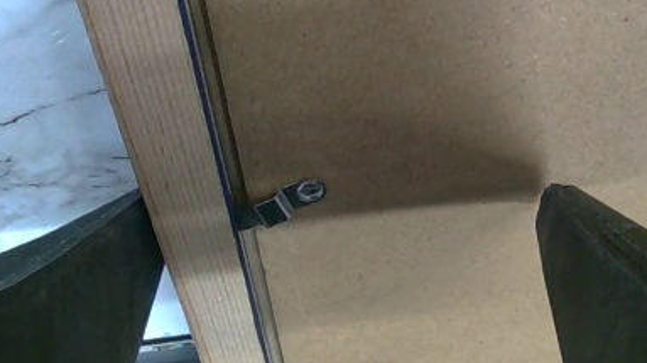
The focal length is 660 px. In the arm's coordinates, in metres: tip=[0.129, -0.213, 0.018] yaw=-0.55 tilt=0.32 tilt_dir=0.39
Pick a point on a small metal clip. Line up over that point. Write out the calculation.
Small metal clip: pixel (276, 210)
Going straight down, the gripper lands at: (355, 196)
Error right in the image ≈ -0.018 m
Error up in the image ≈ 0.001 m
Image right, in the arm's axes = (cos(yaw), sin(yaw)) = (cos(-0.55), sin(-0.55)) = (0.853, -0.523)
Image up, in the arm's axes = (-sin(yaw), cos(yaw)) = (0.523, 0.853)
Move = error right × image right + error up × image up = -0.018 × (0.853, -0.523) + 0.001 × (0.523, 0.853) = (-0.015, 0.010) m
Goal = tip + move = (0.129, -0.213) + (-0.015, 0.010) = (0.114, -0.203) m
Distance to move = √((-0.015)² + 0.010²) = 0.018 m
Lined up to begin with (within 0.02 m)? 0.018 < 0.02, so yes
